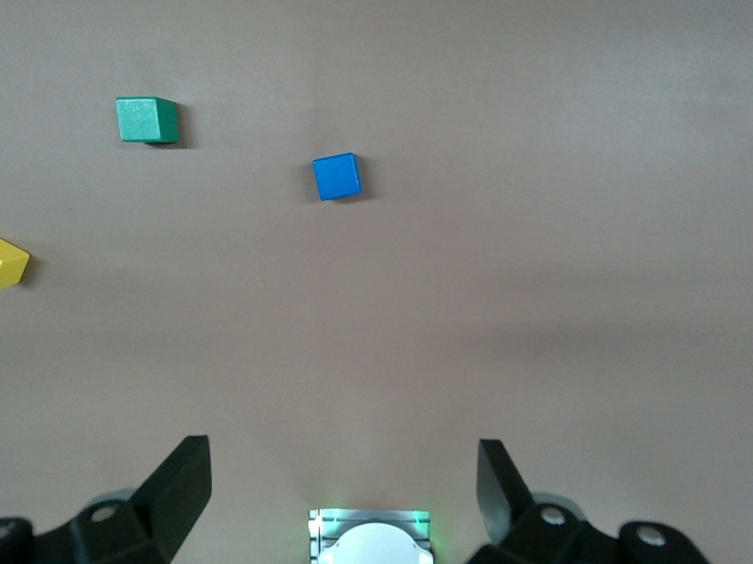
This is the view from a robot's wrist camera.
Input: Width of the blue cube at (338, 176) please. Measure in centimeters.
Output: 5.5cm
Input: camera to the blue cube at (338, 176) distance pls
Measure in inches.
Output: 21.6in
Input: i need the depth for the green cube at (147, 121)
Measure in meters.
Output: 0.528m
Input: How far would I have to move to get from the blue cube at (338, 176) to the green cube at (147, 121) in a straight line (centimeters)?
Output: 23.1cm
